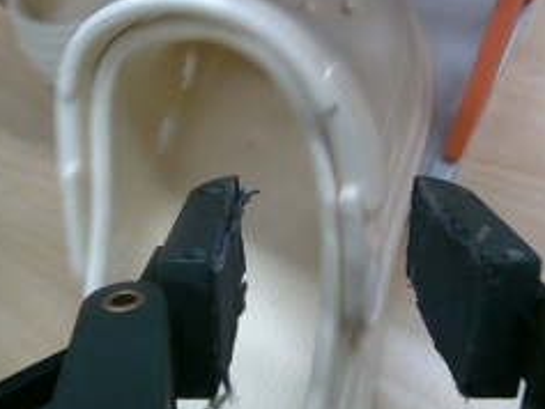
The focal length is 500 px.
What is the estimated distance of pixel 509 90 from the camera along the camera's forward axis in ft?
0.77

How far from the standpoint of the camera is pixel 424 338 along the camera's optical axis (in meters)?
0.18

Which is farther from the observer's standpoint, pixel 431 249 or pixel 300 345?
pixel 300 345

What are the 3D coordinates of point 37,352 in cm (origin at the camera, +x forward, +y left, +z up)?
(20.8, 9.6, -6.1)

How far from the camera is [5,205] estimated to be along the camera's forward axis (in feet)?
0.83

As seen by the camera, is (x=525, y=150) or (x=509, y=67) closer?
(x=525, y=150)

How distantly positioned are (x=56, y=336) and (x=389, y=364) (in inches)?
5.32

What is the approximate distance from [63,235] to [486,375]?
208 mm

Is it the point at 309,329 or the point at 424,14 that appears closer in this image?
the point at 309,329

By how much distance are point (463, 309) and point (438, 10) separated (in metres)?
0.23

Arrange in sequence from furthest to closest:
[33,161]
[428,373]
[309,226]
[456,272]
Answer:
1. [33,161]
2. [309,226]
3. [428,373]
4. [456,272]

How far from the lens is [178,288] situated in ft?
0.23

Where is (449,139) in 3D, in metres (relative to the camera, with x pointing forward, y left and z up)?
(0.200, -0.072, 0.027)

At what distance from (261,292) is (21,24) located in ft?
0.53

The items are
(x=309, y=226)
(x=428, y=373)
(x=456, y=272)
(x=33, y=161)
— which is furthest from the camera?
(x=33, y=161)

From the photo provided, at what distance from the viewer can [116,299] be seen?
2.68 inches

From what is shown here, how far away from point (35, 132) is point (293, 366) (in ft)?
0.62

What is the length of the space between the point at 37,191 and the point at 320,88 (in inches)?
7.84

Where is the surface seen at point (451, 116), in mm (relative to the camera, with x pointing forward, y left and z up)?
(218, -80, 39)

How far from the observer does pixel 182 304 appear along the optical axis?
7.0 centimetres

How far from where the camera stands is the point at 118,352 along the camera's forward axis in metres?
0.06

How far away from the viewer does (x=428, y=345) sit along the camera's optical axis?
0.18 m

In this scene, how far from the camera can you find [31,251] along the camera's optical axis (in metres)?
0.23
